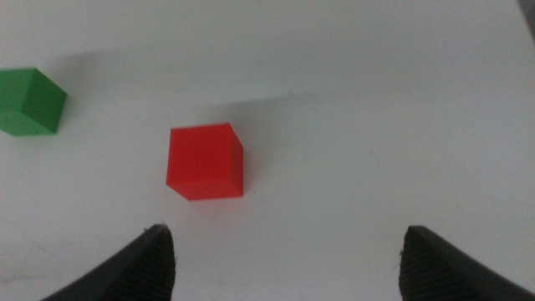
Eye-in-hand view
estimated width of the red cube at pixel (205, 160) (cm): 6.6
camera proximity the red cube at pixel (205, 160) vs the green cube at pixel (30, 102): red cube
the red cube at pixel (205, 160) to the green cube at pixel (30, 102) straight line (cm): 19.7
